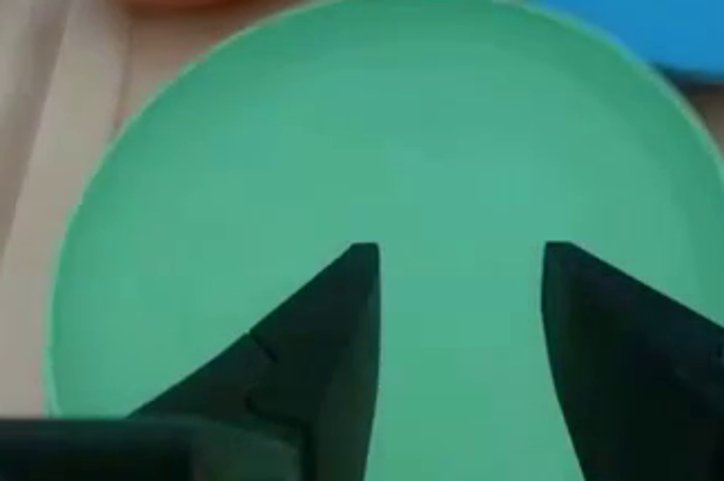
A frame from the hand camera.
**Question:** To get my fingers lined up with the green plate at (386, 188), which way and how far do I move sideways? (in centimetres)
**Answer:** left: 1.2 cm

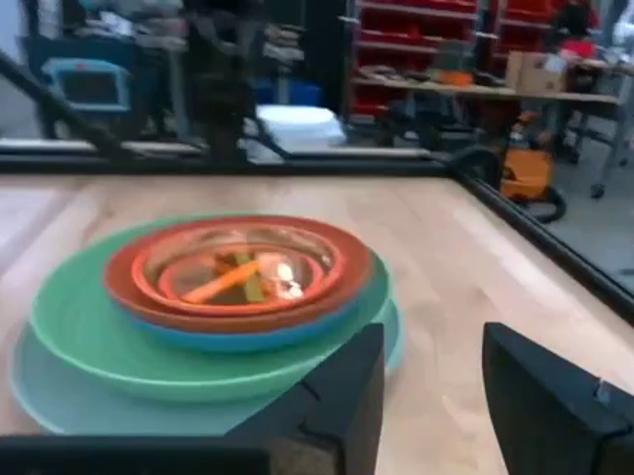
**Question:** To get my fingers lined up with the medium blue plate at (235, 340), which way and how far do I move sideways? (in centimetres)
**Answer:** left: 10.3 cm

